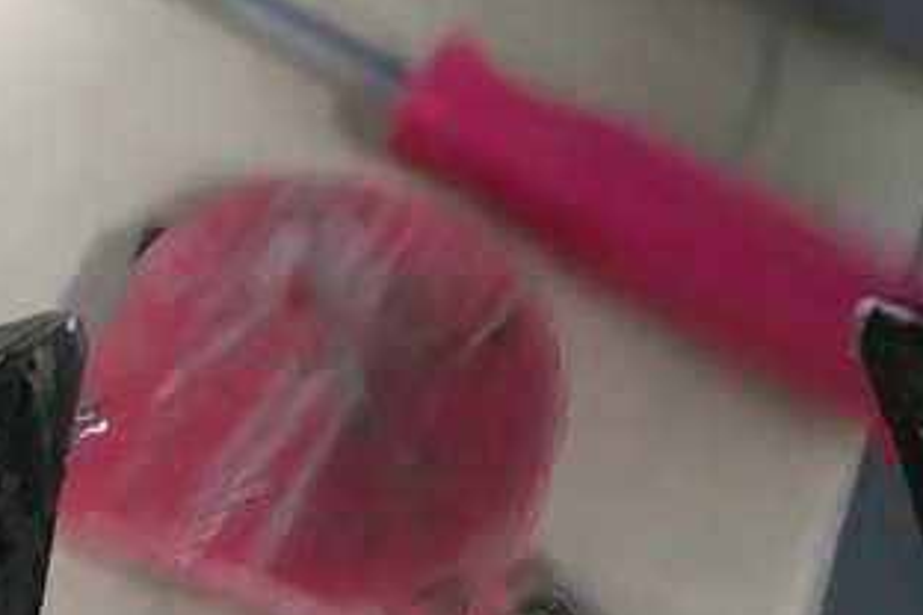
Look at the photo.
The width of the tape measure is 0.056 m.
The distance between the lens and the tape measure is 0.136 m.
